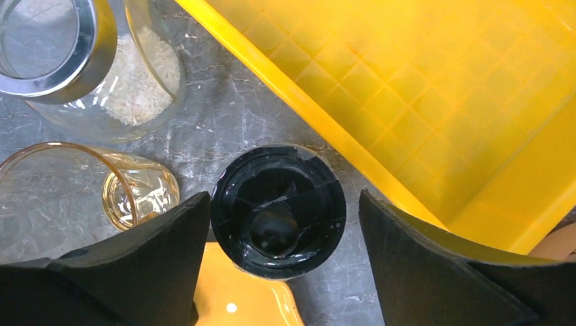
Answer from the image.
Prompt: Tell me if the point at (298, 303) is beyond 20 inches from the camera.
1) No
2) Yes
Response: 1

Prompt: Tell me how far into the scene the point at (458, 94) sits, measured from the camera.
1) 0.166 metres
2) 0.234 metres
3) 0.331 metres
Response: 2

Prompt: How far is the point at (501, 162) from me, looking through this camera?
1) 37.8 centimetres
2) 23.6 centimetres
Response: 2

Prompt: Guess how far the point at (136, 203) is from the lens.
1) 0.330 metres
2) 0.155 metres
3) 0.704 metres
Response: 2

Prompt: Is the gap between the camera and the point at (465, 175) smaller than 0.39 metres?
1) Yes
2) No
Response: 1

